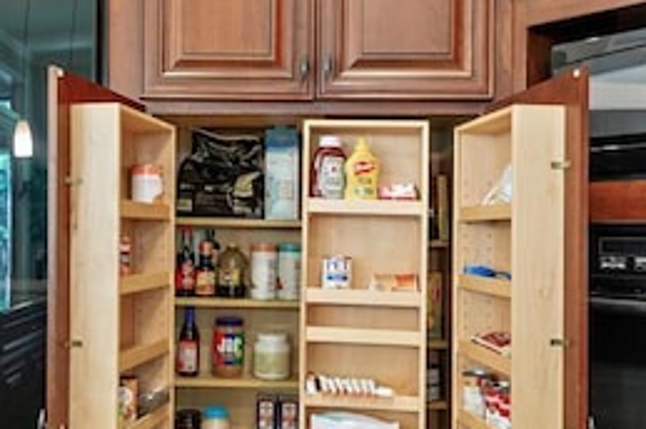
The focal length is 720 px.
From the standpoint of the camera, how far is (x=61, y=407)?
4.47 ft

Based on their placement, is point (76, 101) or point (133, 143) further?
point (133, 143)

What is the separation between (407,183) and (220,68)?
2.22ft

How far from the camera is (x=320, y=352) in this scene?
215 centimetres

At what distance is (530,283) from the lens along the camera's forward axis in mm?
1440

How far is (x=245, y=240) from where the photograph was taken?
2398 millimetres

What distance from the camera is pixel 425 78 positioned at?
185 centimetres

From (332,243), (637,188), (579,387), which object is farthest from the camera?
(332,243)

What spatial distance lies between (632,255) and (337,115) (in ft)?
2.55

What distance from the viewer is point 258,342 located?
227 centimetres

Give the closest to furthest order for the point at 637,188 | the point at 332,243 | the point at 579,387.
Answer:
the point at 579,387 → the point at 637,188 → the point at 332,243

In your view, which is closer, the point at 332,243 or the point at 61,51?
the point at 61,51

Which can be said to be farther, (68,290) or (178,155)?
(178,155)

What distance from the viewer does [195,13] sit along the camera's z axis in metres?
1.83

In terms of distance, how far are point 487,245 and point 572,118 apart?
23.3 inches

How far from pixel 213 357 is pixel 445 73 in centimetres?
117

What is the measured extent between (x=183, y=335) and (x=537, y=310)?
122 centimetres

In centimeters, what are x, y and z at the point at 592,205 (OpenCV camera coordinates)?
(62, -2, 174)

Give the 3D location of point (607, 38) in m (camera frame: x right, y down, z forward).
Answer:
(0.65, -0.41, 1.73)

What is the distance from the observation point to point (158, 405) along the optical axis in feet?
5.84

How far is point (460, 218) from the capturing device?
1884 mm

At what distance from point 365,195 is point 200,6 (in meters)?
0.66

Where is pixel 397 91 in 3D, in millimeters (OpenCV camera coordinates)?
(183, -313, 1854)
